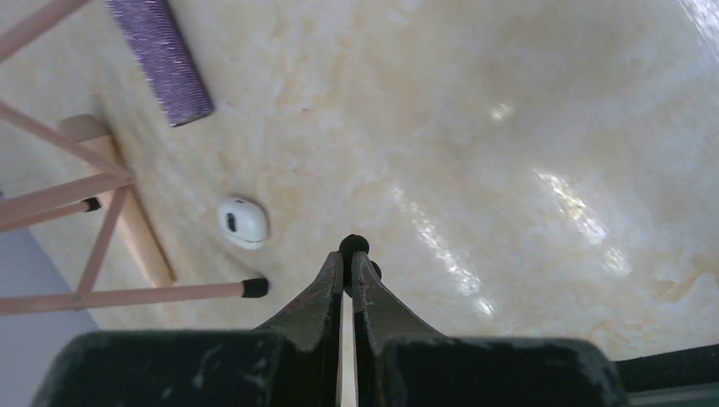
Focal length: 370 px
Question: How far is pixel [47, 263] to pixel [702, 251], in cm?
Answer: 107.4

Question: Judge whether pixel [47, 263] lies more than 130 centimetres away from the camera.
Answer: no

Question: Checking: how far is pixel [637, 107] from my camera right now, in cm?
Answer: 16.8

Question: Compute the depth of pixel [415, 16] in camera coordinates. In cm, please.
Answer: 20.5

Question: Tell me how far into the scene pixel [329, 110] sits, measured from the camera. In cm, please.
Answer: 25.9

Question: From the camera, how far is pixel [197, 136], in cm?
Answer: 34.8

